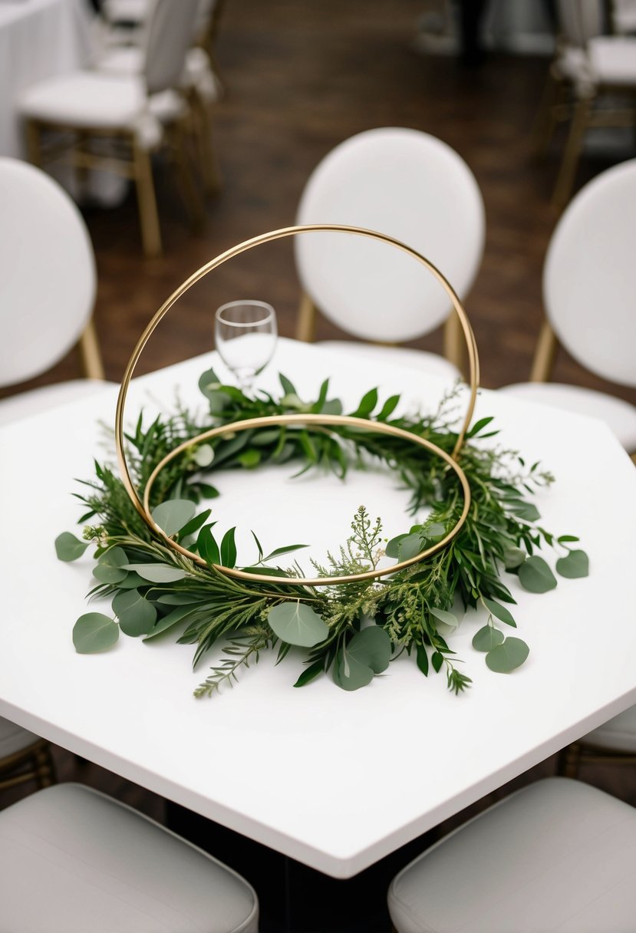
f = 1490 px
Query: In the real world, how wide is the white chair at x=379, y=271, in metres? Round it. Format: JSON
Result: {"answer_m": 0.4}
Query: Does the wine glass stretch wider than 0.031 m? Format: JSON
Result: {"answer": true}
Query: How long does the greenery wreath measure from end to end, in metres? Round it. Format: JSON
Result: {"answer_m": 0.6}
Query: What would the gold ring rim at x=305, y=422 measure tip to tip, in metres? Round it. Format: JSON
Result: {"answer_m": 0.4}
